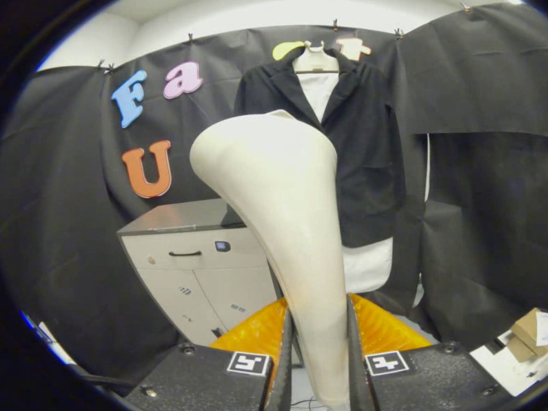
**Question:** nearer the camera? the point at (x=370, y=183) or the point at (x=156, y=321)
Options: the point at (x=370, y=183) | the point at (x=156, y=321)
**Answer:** the point at (x=370, y=183)

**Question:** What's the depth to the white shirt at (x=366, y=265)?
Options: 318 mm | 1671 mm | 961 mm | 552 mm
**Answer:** 552 mm

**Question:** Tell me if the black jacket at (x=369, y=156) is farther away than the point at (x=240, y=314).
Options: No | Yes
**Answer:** No

